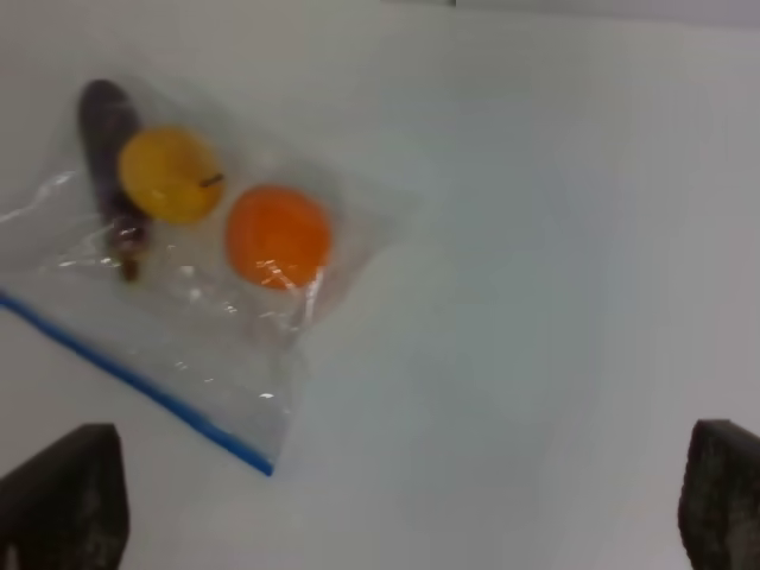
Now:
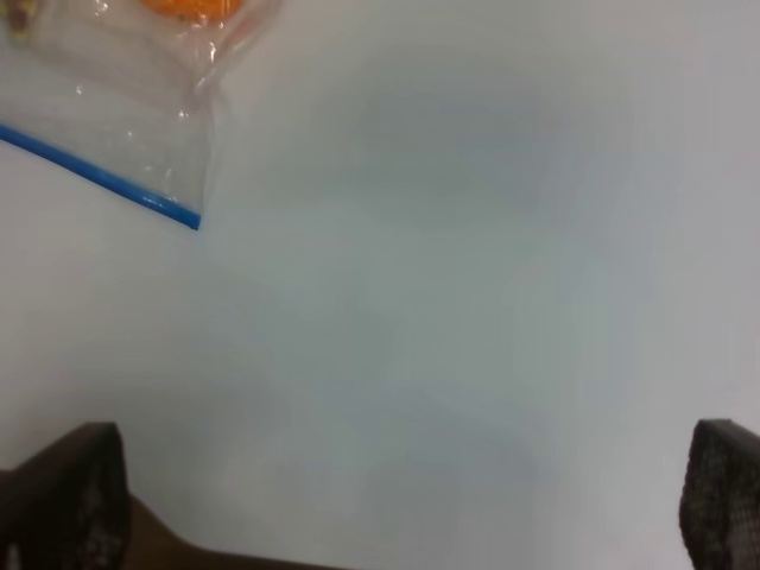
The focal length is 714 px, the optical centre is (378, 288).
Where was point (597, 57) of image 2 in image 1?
[615, 359]
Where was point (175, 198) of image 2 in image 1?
[248, 445]
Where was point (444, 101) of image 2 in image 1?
[482, 383]
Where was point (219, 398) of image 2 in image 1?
out of view
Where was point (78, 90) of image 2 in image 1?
[177, 335]
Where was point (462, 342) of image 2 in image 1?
out of view
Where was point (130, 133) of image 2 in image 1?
[215, 378]
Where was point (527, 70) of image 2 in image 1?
[554, 363]
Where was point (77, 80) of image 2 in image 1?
[176, 325]
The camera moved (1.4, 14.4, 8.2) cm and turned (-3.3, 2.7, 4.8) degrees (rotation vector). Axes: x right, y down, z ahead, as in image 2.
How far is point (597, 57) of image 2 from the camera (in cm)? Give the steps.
In image 1: (615, 359)
Lens distortion: small
With the camera's turn undone = (615, 359) rotated by (3.3, -2.7, -4.8) degrees = (581, 299)
Parallax in y = 299 - 57 = 242 px
Pixels from centre = 299 - 288 = 11 px
Depth = (focal length × move down - pixels from centre × move ahead) / parallax = (714 × 14.4 - 11 × 8.2) / 242 = (10281.6 - 90.2) / 242 = 10191.4 / 242 = 42.1 cm
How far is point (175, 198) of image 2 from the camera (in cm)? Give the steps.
In image 1: (248, 445)
Lens distortion: small
With the camera's turn undone = (248, 445) rotated by (3.3, -2.7, -4.8) degrees = (227, 415)
Parallax in y = 415 - 198 = 217 px
Pixels from centre = 415 - 288 = 127 px
Depth = (focal length × move down - pixels from centre × move ahead) / parallax = (714 × 14.4 - 127 × 8.2) / 217 = (10281.6 - 1041.4) / 217 = 9240.2 / 217 = 42.6 cm
